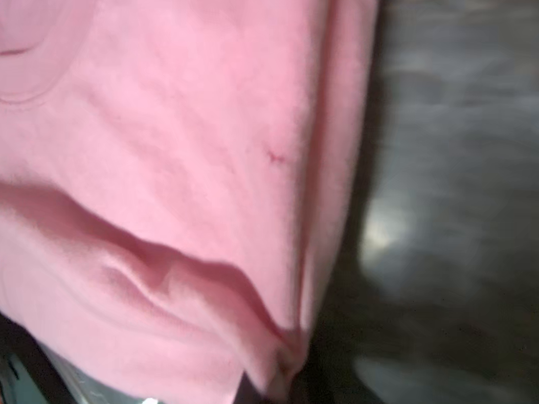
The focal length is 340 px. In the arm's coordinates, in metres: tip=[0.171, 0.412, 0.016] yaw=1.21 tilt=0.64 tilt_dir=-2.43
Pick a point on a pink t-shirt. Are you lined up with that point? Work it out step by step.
Pink t-shirt: at (137, 46)
Where the gripper would land if lowered vertically: (284, 356)
Gap right in the picture ≈ -0.036 m
Gap up in the picture ≈ 0.078 m
Picture right, in the arm's axes = (cos(yaw), sin(yaw)) = (cos(1.21), sin(1.21)) = (0.353, 0.936)
Picture up, in the arm's axes = (-sin(yaw), cos(yaw)) = (-0.936, 0.353)
Move = gap right * picture right + gap up * picture up = -0.036 * (0.353, 0.936) + 0.078 * (-0.936, 0.353) = (-0.086, -0.006) m
New position = tip + move = (0.171, 0.412) + (-0.086, -0.006) = (0.085, 0.406) m
Distance to move = sqrt((-0.086)^2 + (-0.006)^2) = 0.086 m
Lined up (within 0.02 m)? 0.086 >= 0.02, so no
